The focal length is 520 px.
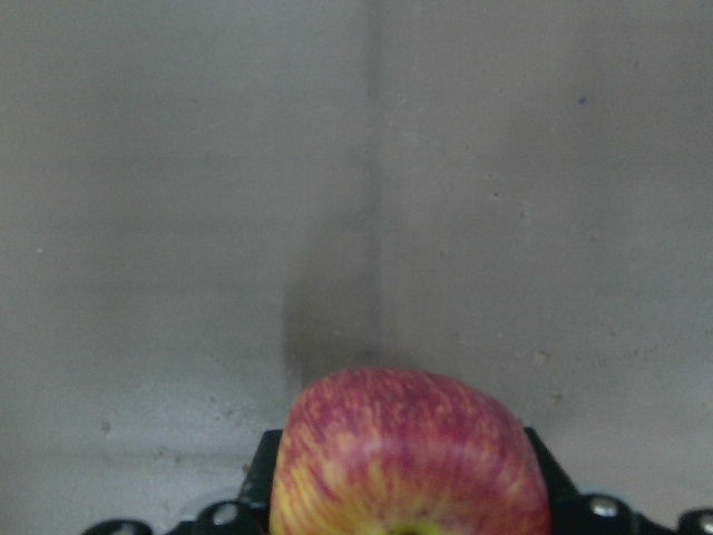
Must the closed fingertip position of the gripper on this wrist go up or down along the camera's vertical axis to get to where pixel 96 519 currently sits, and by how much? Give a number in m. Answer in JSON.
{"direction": "down", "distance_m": 0.023}

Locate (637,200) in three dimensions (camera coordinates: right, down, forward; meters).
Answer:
(0.083, -0.021, 0.153)

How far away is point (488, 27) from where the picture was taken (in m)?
0.151

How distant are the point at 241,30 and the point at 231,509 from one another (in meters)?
0.130

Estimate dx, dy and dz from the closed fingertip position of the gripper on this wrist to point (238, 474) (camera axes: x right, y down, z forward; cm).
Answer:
(-5.0, 0.7, 0.3)

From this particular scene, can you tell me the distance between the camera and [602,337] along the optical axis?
0.512 ft

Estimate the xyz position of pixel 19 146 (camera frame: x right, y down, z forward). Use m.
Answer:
(-0.104, -0.038, 0.159)

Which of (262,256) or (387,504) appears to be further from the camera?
(262,256)

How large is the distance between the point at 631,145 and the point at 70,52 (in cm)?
17.0

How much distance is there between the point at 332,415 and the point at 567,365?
3.21 inches

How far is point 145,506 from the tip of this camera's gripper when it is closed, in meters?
0.082

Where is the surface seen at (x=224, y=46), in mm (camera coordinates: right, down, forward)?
(-40, -67, 154)

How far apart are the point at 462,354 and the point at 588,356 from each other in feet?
0.124

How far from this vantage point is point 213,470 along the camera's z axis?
16.3 cm

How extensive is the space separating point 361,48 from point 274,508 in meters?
0.125

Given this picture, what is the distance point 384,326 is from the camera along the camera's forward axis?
158mm

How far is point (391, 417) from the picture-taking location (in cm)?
11.0

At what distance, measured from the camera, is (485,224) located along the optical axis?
0.508 feet

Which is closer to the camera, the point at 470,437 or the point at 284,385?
the point at 470,437

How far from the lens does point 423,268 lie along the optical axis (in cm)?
15.6

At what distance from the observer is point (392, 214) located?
0.511 ft

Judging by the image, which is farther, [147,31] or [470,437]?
[147,31]

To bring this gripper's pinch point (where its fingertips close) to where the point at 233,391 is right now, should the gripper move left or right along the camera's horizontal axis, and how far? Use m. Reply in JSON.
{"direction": "left", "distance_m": 0.051}

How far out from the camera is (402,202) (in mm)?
155
